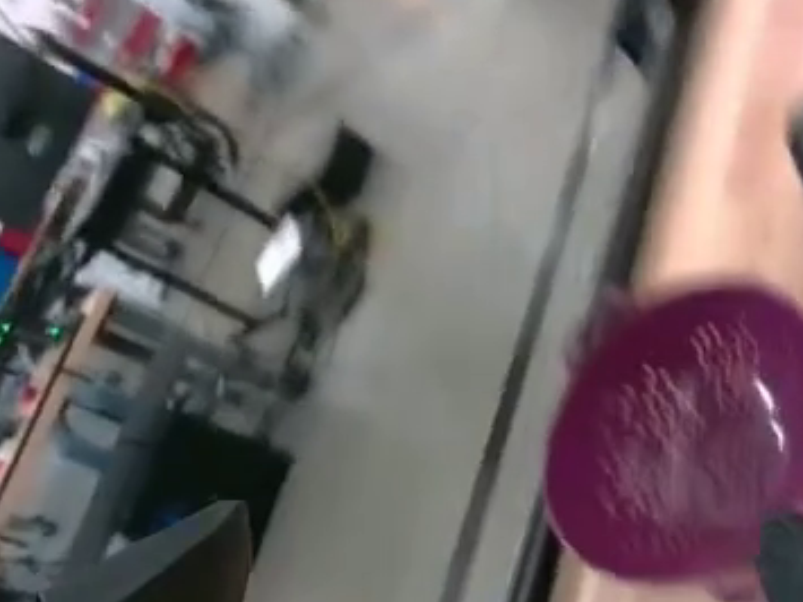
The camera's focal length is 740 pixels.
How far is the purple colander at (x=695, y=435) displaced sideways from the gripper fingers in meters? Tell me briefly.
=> 0.120 m to the right, approximately.
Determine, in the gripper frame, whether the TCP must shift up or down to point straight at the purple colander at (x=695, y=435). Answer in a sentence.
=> Move down.
